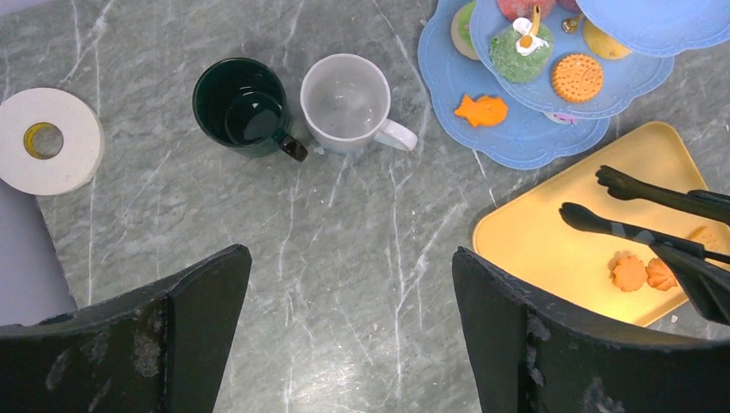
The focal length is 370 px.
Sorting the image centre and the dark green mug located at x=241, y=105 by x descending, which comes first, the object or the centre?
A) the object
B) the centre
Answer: B) the centre
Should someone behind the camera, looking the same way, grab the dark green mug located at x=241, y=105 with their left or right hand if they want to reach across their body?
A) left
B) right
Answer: B) right
